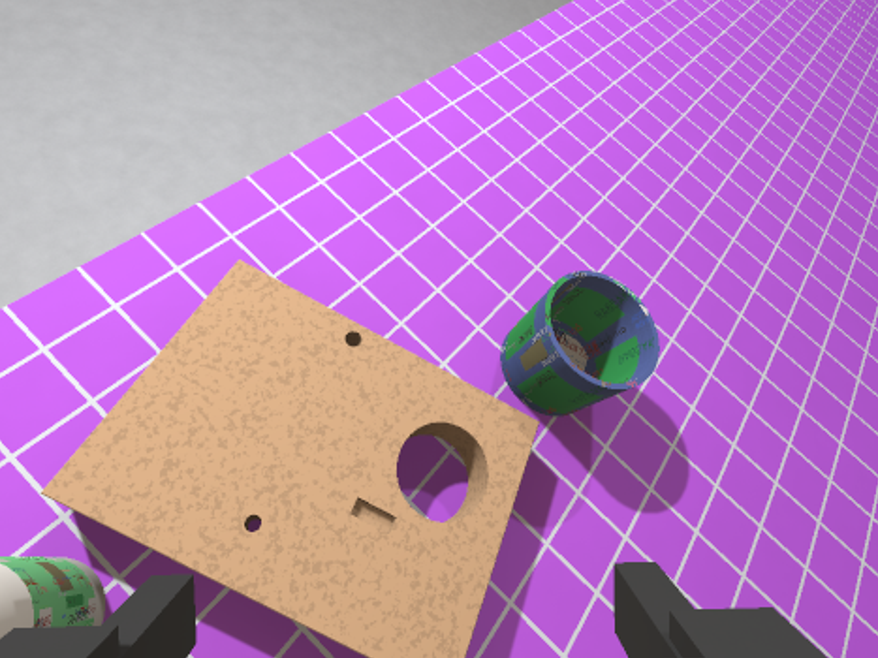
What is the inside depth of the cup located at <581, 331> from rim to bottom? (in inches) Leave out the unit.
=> 2.6
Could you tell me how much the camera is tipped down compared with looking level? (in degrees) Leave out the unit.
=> 60
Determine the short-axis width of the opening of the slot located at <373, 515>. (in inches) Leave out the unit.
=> 0.3
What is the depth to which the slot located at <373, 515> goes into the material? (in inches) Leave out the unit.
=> 0.2
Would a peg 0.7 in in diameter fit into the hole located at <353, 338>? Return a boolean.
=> False
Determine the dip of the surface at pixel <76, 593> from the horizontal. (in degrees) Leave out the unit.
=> 90
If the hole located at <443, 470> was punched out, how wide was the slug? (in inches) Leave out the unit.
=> 2.1
